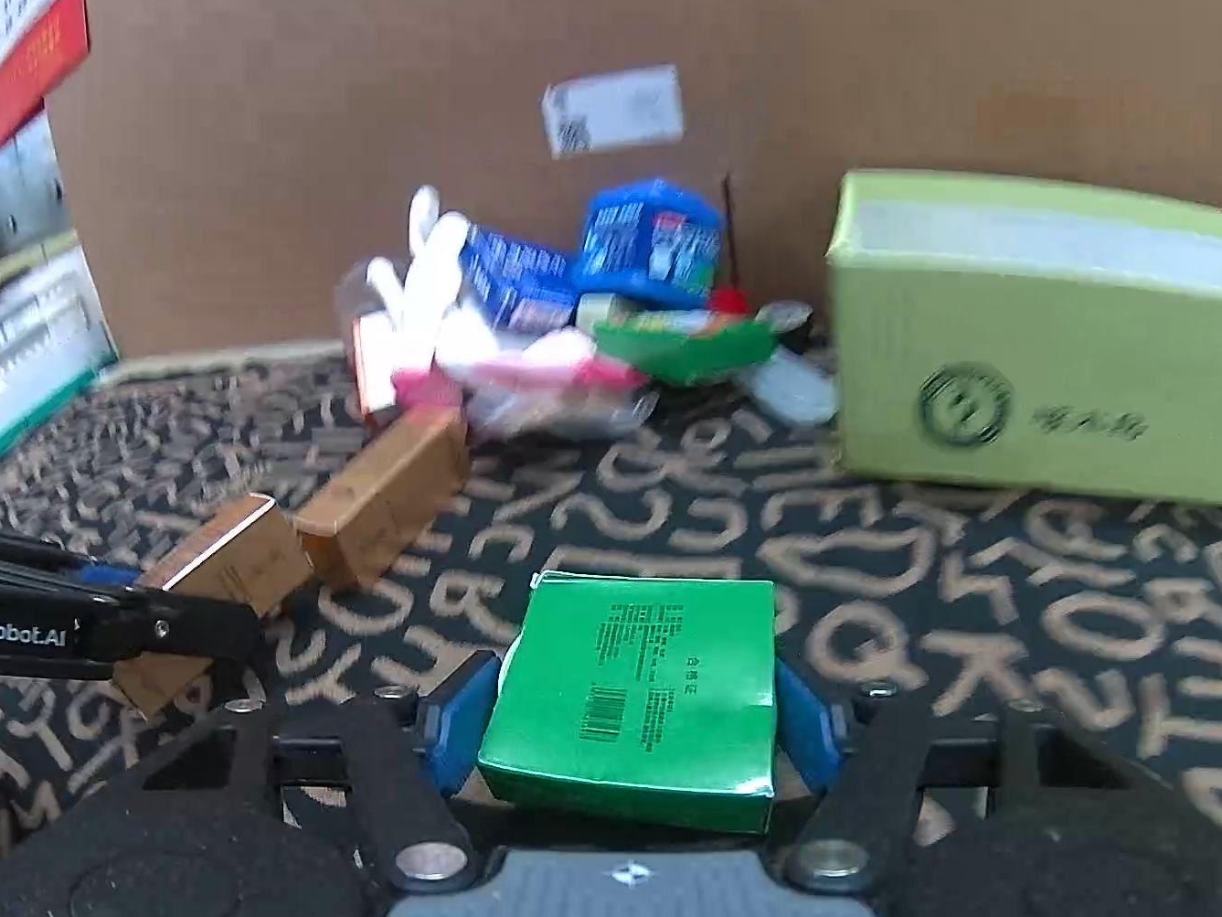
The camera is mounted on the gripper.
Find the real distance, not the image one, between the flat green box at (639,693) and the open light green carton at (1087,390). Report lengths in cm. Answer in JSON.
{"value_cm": 19.2}
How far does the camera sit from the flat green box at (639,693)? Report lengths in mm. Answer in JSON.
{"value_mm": 120}
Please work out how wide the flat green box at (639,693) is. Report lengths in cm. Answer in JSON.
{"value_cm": 5.2}
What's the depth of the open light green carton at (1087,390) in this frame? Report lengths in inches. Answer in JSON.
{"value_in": 7.8}
